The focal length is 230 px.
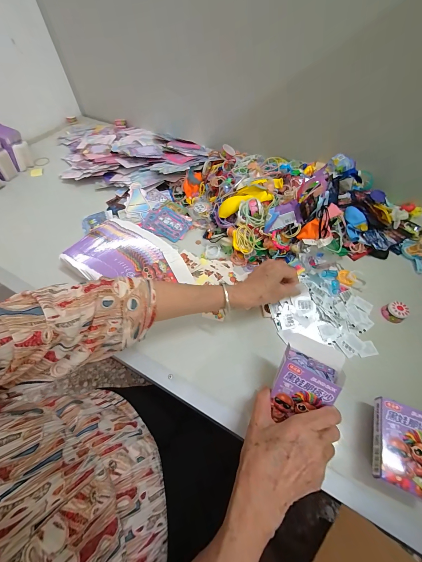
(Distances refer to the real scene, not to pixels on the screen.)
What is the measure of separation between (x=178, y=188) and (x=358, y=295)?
466 mm

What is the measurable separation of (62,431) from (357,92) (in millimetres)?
819

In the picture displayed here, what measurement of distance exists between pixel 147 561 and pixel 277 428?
225 millimetres

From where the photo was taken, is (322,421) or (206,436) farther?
(206,436)

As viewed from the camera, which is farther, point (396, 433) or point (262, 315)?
point (262, 315)

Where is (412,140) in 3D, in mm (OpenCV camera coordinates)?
(498, -347, 577)

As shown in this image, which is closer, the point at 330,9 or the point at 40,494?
the point at 40,494

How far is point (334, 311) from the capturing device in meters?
0.407

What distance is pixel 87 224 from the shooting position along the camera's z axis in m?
0.553

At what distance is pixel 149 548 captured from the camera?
0.280m

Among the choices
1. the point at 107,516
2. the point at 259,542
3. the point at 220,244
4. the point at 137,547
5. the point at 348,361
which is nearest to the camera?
the point at 259,542

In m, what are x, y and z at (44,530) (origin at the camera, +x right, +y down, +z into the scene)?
(-0.140, 0.210, 0.197)

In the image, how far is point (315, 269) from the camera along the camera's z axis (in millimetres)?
475

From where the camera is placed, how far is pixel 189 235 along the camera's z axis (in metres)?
0.534

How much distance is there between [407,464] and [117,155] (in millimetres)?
837

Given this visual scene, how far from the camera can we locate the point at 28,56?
0.671 metres

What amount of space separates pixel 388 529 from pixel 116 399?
0.401 metres

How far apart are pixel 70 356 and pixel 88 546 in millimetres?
175

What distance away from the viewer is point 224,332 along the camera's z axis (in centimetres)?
40.4

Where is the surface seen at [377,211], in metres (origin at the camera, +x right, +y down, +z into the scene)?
(0.363, -0.152, 0.511)

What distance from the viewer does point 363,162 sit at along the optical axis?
0.647 meters

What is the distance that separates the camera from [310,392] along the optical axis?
0.927ft

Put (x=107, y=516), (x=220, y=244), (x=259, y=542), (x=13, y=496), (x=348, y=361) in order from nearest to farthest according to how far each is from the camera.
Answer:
1. (x=13, y=496)
2. (x=259, y=542)
3. (x=107, y=516)
4. (x=348, y=361)
5. (x=220, y=244)
